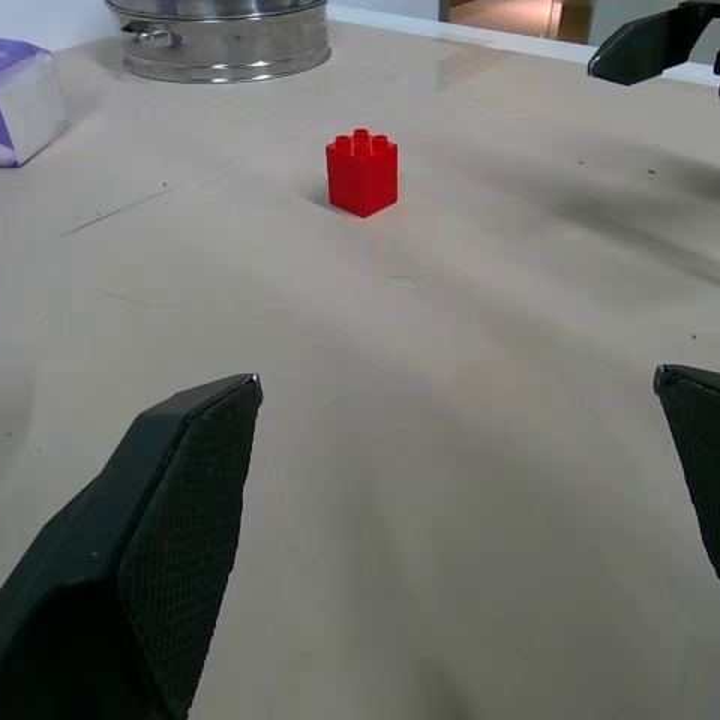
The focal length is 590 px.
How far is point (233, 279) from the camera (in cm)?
29.1
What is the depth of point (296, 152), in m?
0.42
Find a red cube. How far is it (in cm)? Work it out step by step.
Position in the image: (362, 173)
Edge pixels: (362, 128), (362, 216)
Apparent size = 216 - 128 = 88 px
True size ~ 5.1 cm
Depth = focal length * true size / apparent size = 590 * 5.1 / 88 = 34.2 cm
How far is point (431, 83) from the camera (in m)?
0.56
